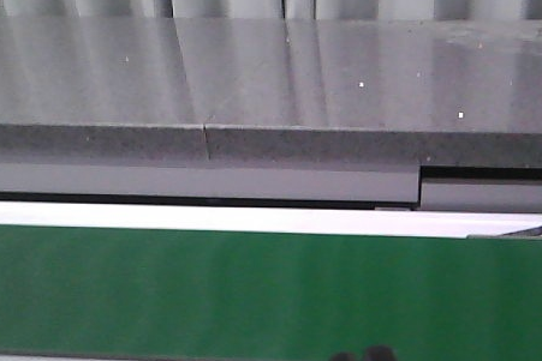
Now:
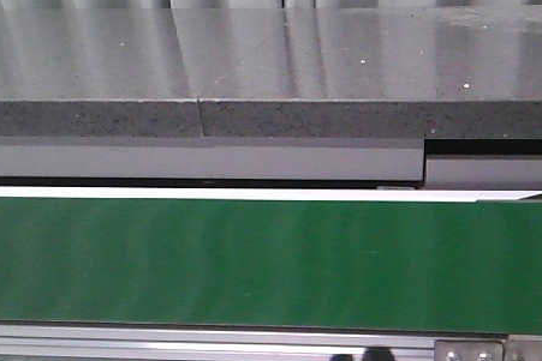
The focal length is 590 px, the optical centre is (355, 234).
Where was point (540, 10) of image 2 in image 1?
[534, 26]
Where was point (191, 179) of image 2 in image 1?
[196, 198]
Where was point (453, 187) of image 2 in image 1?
[447, 210]
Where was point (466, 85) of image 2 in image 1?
[461, 114]
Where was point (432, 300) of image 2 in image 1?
[425, 338]
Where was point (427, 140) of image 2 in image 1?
[422, 167]
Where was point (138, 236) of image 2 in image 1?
[152, 268]
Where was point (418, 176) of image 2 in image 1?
[414, 198]
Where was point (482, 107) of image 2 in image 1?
[475, 137]
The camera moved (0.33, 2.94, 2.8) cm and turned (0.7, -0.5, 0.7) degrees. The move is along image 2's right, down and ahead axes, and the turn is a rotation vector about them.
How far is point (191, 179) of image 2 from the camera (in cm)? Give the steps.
In image 1: (196, 198)
Lens distortion: small
With the camera's turn undone = (196, 198) rotated by (-0.7, 0.5, -0.7) degrees = (201, 207)
Shift in y = 207 − 179 = 28 px
Pixels from centre = 207 − 234 = -27 px
Depth = (focal length × move down − pixels from centre × move ahead) / shift = (590 × 2.94 − (-27) × 2.8) / 28 = (1734.6 − (-75.6)) / 28 = 1810.2 / 28 = 64.7 cm
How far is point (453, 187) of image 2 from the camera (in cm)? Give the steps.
In image 1: (447, 210)
Lens distortion: small
With the camera's turn undone = (447, 210) rotated by (-0.7, 0.5, -0.7) degrees = (452, 216)
Shift in y = 216 − 187 = 29 px
Pixels from centre = 216 − 234 = -18 px
Depth = (focal length × move down − pixels from centre × move ahead) / shift = (590 × 2.94 − (-18) × 2.8) / 29 = (1734.6 − (-50.4)) / 29 = 1785 / 29 = 61.6 cm
